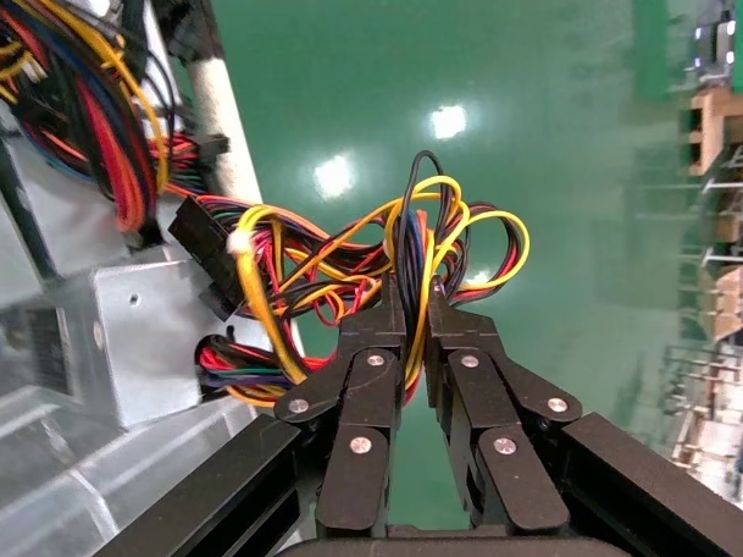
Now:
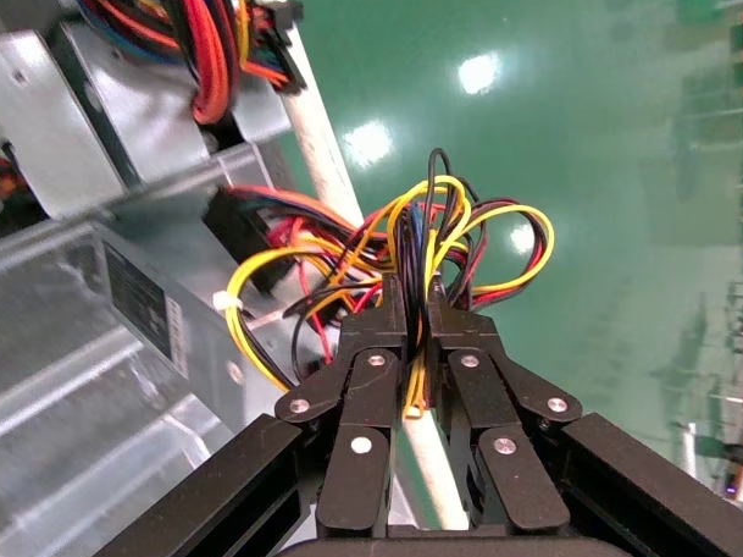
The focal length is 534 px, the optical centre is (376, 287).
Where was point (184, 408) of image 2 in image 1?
[92, 464]
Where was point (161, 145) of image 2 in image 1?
[83, 245]
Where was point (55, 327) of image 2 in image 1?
out of view
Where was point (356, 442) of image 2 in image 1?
on the gripper
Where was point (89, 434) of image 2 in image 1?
out of view
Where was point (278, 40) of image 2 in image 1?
[203, 167]
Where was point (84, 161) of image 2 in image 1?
[7, 263]
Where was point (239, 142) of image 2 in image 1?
[159, 243]
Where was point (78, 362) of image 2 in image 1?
out of view
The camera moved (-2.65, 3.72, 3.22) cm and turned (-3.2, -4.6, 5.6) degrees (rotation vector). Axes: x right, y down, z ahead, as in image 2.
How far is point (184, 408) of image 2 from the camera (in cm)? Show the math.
Same point in image 1: (92, 464)
Lens distortion: small
Without the rotation = (92, 464) rotated by (3.2, 4.6, -5.6) degrees = (165, 449)
Shift in y = 449 - 408 = 41 px
Pixels from centre = 449 - 287 = 162 px
Depth = (focal length · move down - pixels from centre · move ahead) / shift = (534 · 3.72 - 162 · 3.22) / 41 = (1986.48 - 521.64) / 41 = 1464.84 / 41 = 35.7 cm
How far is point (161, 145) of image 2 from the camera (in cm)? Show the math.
Same point in image 1: (83, 245)
Lens distortion: small
Without the rotation = (83, 245) rotated by (3.2, 4.6, -5.6) degrees = (131, 243)
Shift in y = 243 - 145 = 98 px
Pixels from centre = 243 - 287 = -44 px
Depth = (focal length · move down - pixels from centre · move ahead) / shift = (534 · 3.72 - (-44) · 3.22) / 98 = (1986.48 - (-141.68)) / 98 = 2128.16 / 98 = 21.7 cm
